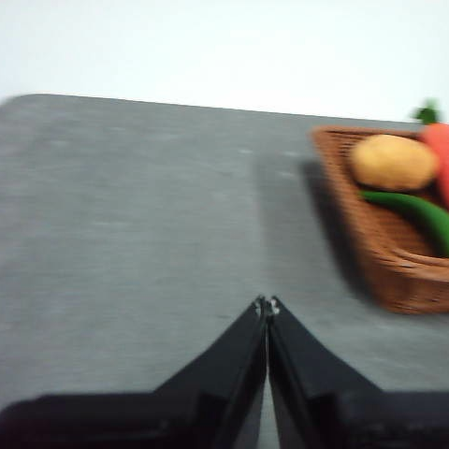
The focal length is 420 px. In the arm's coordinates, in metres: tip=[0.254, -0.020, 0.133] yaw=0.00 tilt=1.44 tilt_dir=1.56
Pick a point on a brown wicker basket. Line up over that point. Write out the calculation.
Brown wicker basket: pixel (428, 282)
Spot straight below the gripper: below the picture
Gap right in the picture ≈ 0.114 m
Gap up in the picture ≈ 0.126 m
Picture right, in the arm's axes = (cos(yaw), sin(yaw)) = (cos(0.00), sin(0.00)) = (1.000, 0.000)
Picture up, in the arm's axes = (-sin(yaw), cos(yaw)) = (0.000, 1.000)
Move = gap right × picture right + gap up × picture up = 0.114 × (1.000, 0.000) + 0.126 × (0.000, 1.000) = (0.114, 0.126) m
Goal = tip + move = (0.254, -0.020) + (0.114, 0.126) = (0.368, 0.106) m
Distance to move = √(0.114² + 0.126²) = 0.170 m
Lined up before the move (within 0.02 m)? 0.170 ≥ 0.02, so no
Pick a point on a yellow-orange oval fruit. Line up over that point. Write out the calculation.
Yellow-orange oval fruit: pixel (393, 161)
Spot straight below the gripper: below the picture
Gap right in the picture ≈ 0.141 m
Gap up in the picture ≈ 0.329 m
Picture right, in the arm's axes = (cos(yaw), sin(yaw)) = (cos(0.00), sin(0.00)) = (1.000, 0.000)
Picture up, in the arm's axes = (-sin(yaw), cos(yaw)) = (0.000, 1.000)
Move = gap right × picture right + gap up × picture up = 0.141 × (1.000, 0.000) + 0.329 × (0.000, 1.000) = (0.141, 0.329) m
Goal = tip + move = (0.254, -0.020) + (0.141, 0.329) = (0.395, 0.309) m
Distance to move = √(0.141² + 0.329²) = 0.358 m
Lined up before the move (within 0.02 m)? 0.358 ≥ 0.02, so no
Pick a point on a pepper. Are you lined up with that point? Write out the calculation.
Pepper: pixel (434, 221)
Spot straight below the gripper: below the picture
Gap right in the picture ≈ 0.158 m
Gap up in the picture ≈ 0.234 m
Picture right, in the arm's axes = (cos(yaw), sin(yaw)) = (cos(0.00), sin(0.00)) = (1.000, 0.000)
Picture up, in the arm's axes = (-sin(yaw), cos(yaw)) = (0.000, 1.000)
Move = gap right × picture right + gap up × picture up = 0.158 × (1.000, 0.000) + 0.234 × (0.000, 1.000) = (0.158, 0.234) m
Goal = tip + move = (0.254, -0.020) + (0.158, 0.234) = (0.412, 0.214) m
Distance to move = √(0.158² + 0.234²) = 0.282 m
Lined up (within 0.02 m)? 0.282 ≥ 0.02, so no
